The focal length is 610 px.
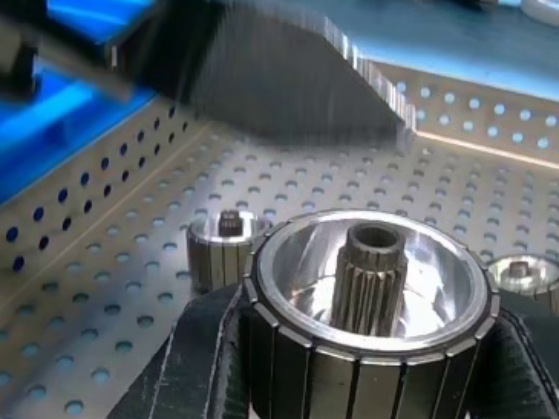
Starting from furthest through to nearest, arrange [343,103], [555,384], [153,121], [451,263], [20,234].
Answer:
[153,121] > [20,234] > [343,103] > [451,263] > [555,384]

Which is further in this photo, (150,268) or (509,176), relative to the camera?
(509,176)

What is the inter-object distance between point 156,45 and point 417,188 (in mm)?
222

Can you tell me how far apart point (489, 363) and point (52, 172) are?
7.75 inches

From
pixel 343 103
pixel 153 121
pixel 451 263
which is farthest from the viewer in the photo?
pixel 153 121

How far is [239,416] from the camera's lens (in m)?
0.07

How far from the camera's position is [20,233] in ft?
0.75

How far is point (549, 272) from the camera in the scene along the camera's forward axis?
0.742 feet

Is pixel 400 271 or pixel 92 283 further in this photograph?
pixel 92 283

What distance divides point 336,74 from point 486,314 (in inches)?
2.13

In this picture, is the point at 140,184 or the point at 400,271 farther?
the point at 140,184

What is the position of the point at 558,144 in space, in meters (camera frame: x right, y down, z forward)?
(0.163, -0.038, 0.352)

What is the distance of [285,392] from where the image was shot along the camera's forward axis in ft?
0.26

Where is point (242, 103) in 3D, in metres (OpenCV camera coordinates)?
(-0.007, -0.021, 0.120)

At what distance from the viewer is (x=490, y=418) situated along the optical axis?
0.258ft

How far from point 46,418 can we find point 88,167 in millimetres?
110

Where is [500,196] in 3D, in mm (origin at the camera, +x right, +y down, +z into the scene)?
(118, -6, 320)

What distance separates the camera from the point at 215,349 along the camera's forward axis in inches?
2.90

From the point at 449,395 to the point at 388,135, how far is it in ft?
0.17

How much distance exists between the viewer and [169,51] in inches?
4.83

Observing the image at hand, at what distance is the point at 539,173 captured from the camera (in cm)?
34.5

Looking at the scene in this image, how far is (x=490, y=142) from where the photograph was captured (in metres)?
0.36

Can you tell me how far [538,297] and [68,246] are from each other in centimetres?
18.9
